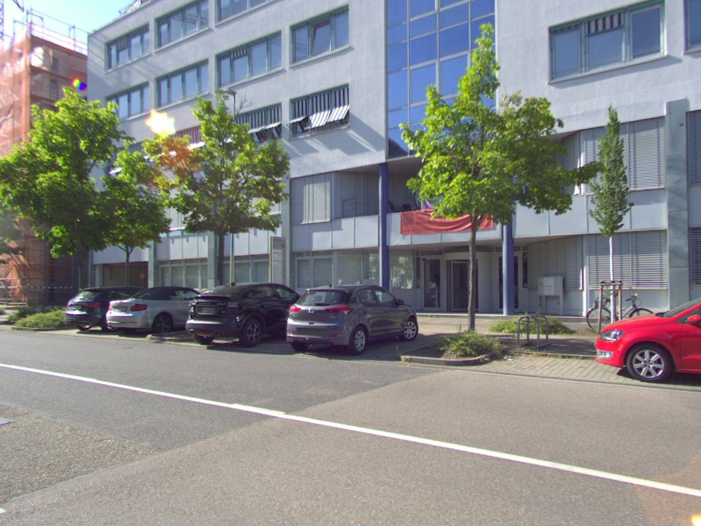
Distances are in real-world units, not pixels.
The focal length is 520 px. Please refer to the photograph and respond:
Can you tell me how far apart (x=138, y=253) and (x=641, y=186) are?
27.4 m

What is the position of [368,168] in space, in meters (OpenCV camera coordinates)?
(0.83, -4.06, 23.02)

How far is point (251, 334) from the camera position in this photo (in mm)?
12472

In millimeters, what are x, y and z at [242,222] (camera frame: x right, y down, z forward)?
(-3326, -1198, 16008)

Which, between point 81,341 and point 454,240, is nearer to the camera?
point 81,341

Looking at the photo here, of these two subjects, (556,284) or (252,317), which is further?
(556,284)

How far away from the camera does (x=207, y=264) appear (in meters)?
28.9

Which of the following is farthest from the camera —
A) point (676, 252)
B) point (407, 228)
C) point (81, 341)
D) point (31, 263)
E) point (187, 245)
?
point (31, 263)

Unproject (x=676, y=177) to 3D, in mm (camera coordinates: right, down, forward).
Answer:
(10071, -2550, 15975)

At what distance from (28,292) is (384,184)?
1166 inches

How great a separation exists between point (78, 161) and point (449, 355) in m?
15.4

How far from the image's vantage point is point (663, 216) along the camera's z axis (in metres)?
16.3

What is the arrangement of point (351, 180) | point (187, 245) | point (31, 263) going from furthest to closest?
point (31, 263) → point (187, 245) → point (351, 180)

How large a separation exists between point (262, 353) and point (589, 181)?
26.0 ft

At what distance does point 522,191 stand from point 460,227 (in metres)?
9.80

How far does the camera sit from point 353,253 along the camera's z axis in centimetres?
2427

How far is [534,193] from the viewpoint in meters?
11.4

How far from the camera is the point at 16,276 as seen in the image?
126 feet

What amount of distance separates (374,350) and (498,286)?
1195 centimetres

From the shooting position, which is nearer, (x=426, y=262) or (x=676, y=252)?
(x=676, y=252)

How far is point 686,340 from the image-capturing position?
24.6ft

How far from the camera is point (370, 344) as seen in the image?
11.6 m

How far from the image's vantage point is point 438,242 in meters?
20.6
